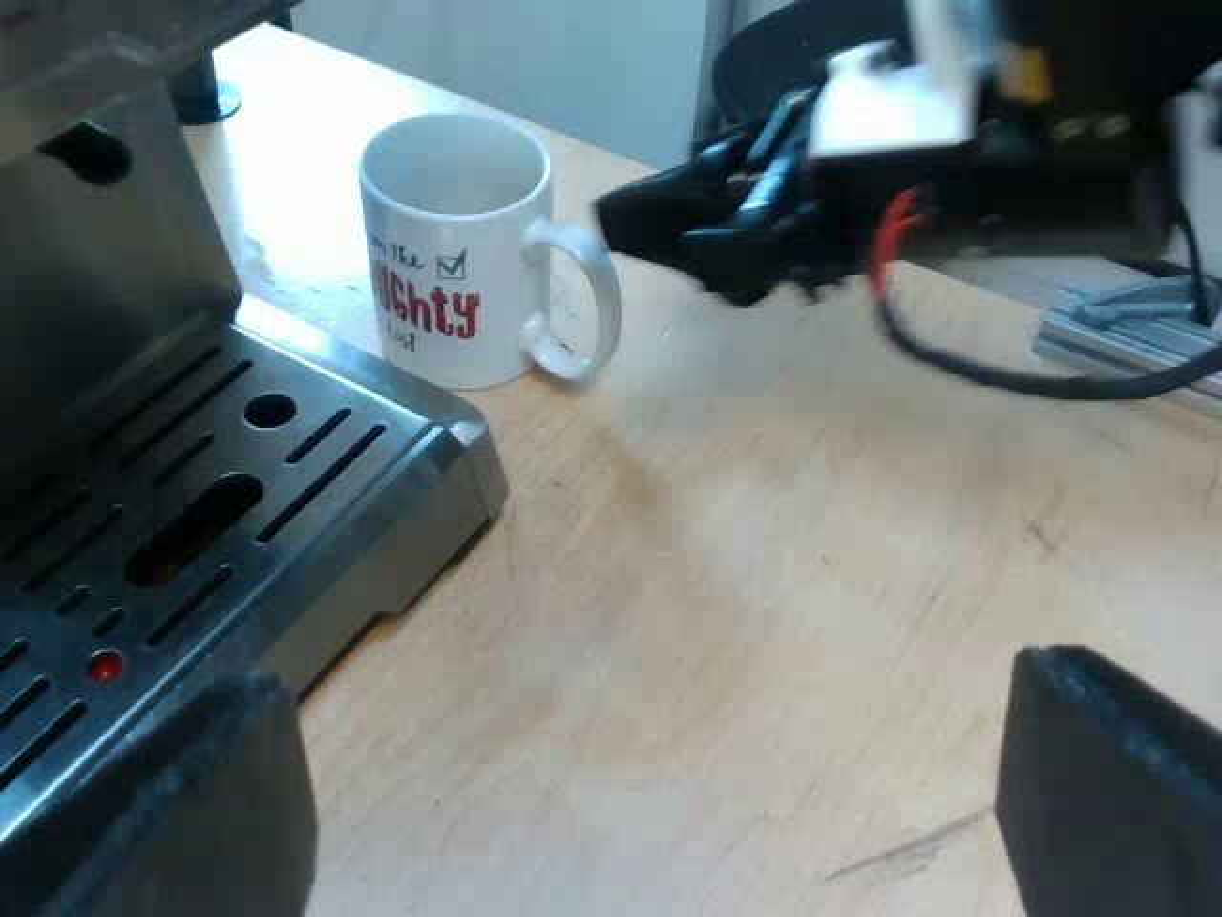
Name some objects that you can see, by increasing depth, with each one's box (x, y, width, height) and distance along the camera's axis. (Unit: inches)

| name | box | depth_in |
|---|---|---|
| silver espresso machine | [0, 0, 506, 860] | 15.7 |
| white mug | [359, 115, 263, 275] | 18.0 |
| black chair | [712, 0, 199, 124] | 42.3 |

